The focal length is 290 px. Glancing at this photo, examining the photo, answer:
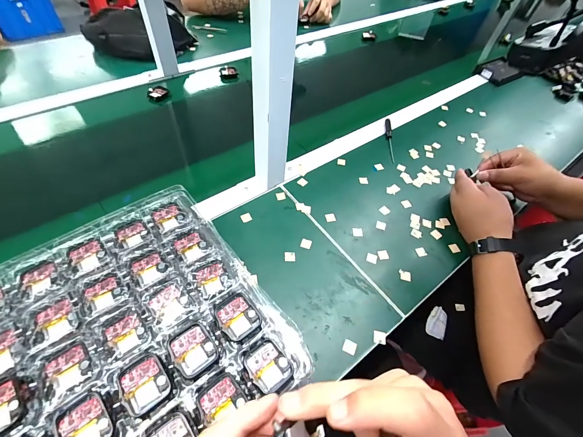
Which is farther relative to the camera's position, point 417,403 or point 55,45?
point 55,45

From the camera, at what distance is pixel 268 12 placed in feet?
1.01

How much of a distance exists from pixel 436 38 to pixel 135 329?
6.495 ft

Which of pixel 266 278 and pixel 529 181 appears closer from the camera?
pixel 266 278

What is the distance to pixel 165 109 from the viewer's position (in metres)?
0.79

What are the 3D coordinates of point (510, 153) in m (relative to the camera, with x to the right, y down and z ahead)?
(0.390, -0.116, 0.517)

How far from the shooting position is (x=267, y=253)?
453mm

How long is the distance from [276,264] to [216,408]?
0.21 meters

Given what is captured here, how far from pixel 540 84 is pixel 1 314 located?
4.364 feet

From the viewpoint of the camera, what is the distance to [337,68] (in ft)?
6.31

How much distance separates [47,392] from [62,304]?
0.09 metres

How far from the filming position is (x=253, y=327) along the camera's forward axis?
298mm

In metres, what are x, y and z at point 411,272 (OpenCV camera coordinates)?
(0.189, 0.085, 0.459)

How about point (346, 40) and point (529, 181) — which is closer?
point (529, 181)

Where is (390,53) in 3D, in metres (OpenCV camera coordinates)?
(0.615, -1.027, 1.815)

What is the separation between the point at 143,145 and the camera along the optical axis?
2.686 ft

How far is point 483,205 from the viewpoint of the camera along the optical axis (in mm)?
456

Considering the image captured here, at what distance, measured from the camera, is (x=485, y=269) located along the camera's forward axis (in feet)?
1.42

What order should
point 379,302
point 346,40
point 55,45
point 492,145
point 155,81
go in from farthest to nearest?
1. point 492,145
2. point 346,40
3. point 55,45
4. point 155,81
5. point 379,302

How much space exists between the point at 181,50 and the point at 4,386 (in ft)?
2.76

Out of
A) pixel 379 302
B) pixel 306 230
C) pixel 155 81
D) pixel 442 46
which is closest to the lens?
pixel 379 302

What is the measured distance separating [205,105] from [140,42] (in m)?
0.20

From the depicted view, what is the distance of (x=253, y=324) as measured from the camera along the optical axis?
29.9 cm
